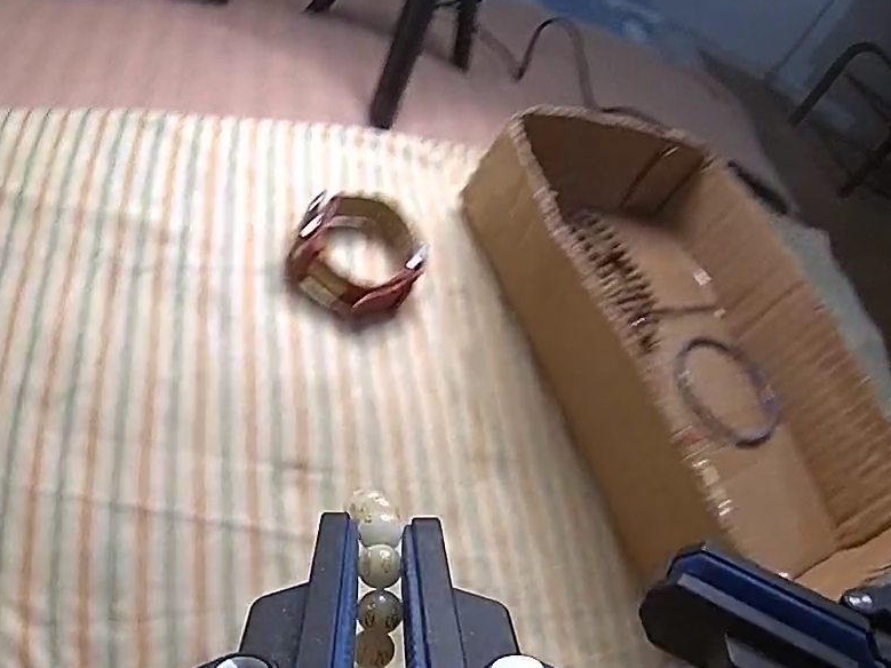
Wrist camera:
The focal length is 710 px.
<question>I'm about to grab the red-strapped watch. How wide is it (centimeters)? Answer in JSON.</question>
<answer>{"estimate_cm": 5.3}</answer>
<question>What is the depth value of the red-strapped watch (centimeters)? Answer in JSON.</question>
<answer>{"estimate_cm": 30.9}</answer>
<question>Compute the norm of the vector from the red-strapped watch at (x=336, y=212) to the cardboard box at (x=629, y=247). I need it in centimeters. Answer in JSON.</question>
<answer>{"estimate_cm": 17.7}</answer>
